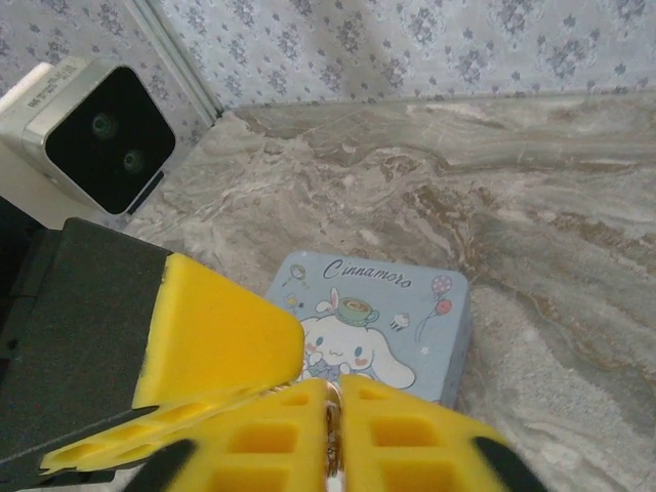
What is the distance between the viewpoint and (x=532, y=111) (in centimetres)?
50.4

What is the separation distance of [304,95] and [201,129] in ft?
0.882

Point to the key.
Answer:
[333,436]

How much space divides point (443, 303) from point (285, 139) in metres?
0.455

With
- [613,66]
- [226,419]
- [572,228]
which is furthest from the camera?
[613,66]

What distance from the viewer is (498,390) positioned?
323 mm

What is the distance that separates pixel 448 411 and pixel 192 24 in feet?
2.582

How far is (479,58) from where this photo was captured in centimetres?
52.4

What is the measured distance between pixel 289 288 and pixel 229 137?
46.9 cm

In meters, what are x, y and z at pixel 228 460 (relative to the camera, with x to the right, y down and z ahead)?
(-0.015, 0.032, 0.059)

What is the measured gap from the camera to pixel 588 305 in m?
0.338

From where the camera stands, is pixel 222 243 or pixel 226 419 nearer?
pixel 226 419

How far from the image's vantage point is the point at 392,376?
0.284 meters

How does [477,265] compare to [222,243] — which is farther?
[222,243]

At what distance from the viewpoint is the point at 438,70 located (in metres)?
0.561

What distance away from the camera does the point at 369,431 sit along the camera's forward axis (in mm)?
69

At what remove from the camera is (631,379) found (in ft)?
0.967

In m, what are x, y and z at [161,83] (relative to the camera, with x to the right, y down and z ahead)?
(-0.322, -0.309, 0.759)
